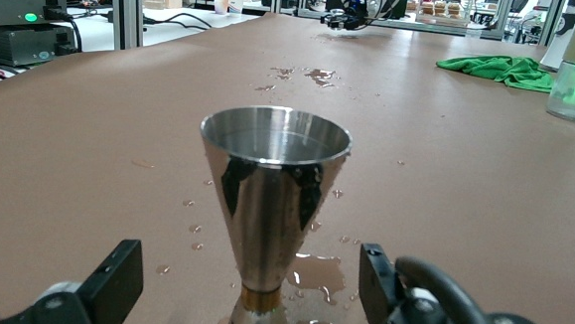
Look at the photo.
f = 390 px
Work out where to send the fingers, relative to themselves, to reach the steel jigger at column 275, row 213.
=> 0.4 inches to the right, 1.6 inches up, 2.1 inches back
